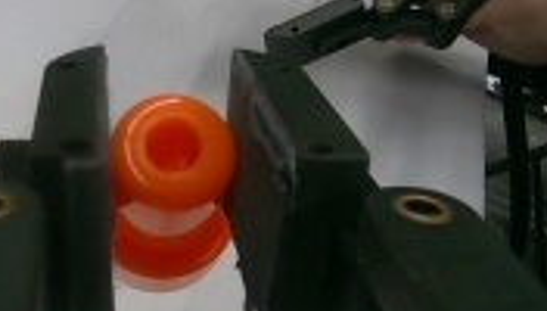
Operator: So how far away from us is the surface at <508, 284> in this picture?
Robot: 0.071 metres
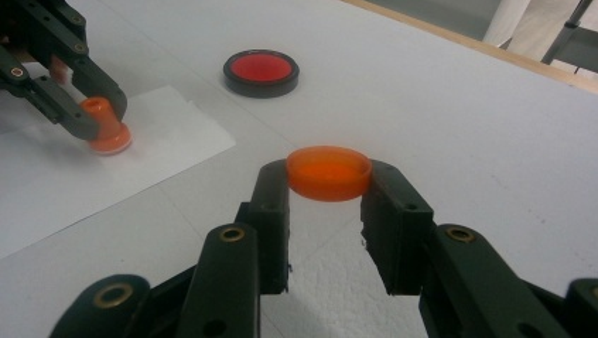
Operator: So how far away from us is the surface at <132, 316> in this picture?
Robot: 0.052 metres
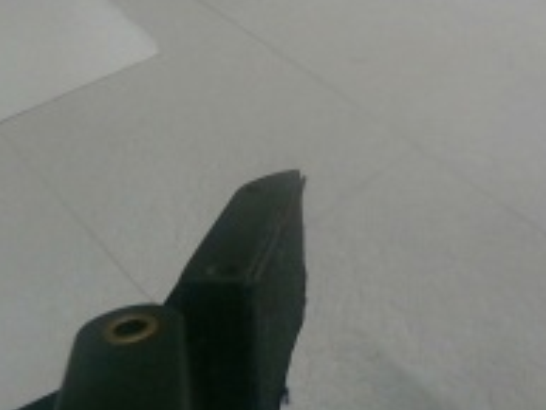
Operator: So how far away from us is the surface at <114, 63> in this picture?
Robot: 0.230 metres
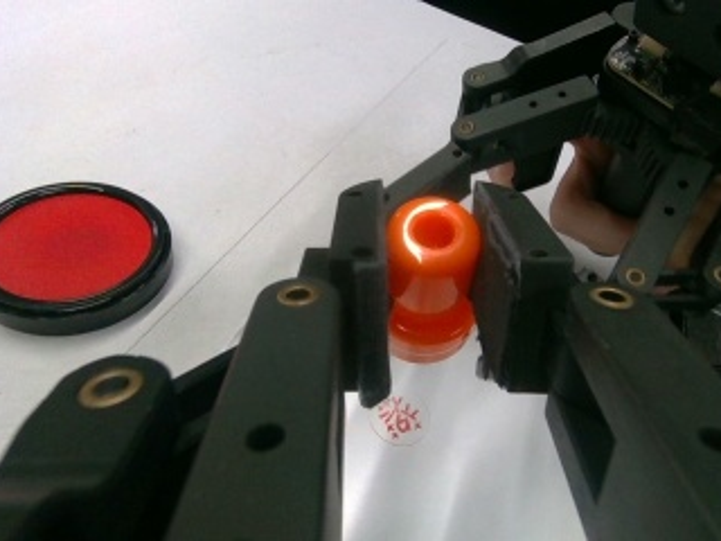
Operator: So how far away from us is the surface at <68, 100> in this picture?
Robot: 0.264 metres
